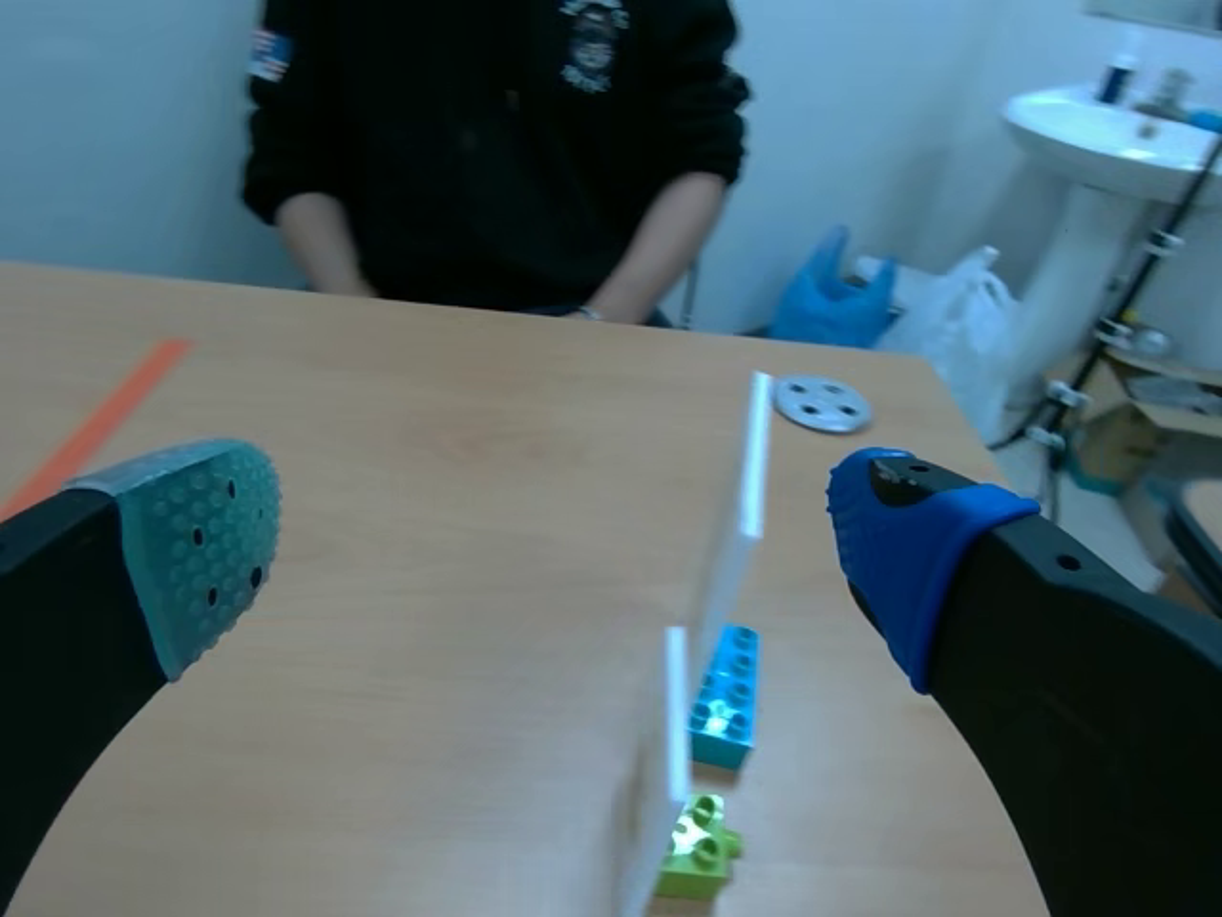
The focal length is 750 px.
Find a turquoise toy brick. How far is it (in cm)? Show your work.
Location: (722, 715)
Edges: (719, 766), (728, 625)
Span in pixels = √((728 - 719)² + (766 - 625)²) = 141 px
Physical span ≈ 6.6 cm
Distance from the camera = focal length × physical span / span in pixels = 750 × 6.6 / 141 = 35.1 cm
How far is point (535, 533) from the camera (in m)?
0.435
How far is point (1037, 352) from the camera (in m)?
1.978
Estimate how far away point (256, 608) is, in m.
0.364
